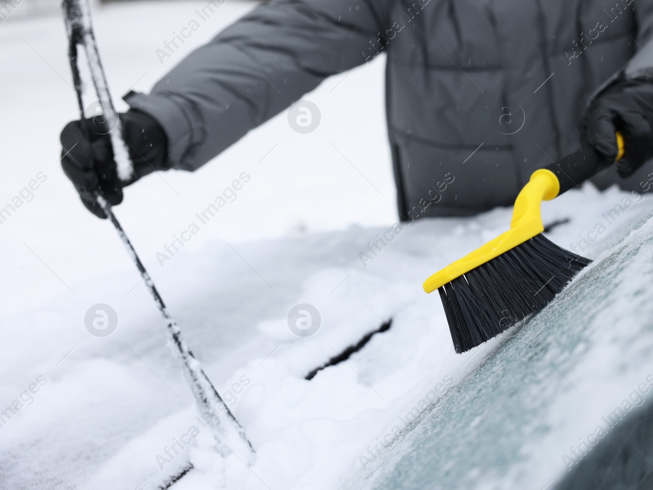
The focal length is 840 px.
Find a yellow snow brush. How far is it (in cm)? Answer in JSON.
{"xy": [516, 258], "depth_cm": 82.2}
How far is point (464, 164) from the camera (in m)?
1.206
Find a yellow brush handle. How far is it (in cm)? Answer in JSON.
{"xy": [530, 209], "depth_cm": 84.7}
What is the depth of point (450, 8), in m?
1.117
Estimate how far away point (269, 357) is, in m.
0.869
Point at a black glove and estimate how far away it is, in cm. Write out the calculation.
Location: (101, 160)
Edges: (67, 175), (163, 131)
Size in the image = √((163 - 67)² + (175 - 131)²) = 106 px
Physical size ≈ 11.5 cm
Distance = focal length · physical size / size in the image = 840 · 11.5 / 106 = 91.1 cm
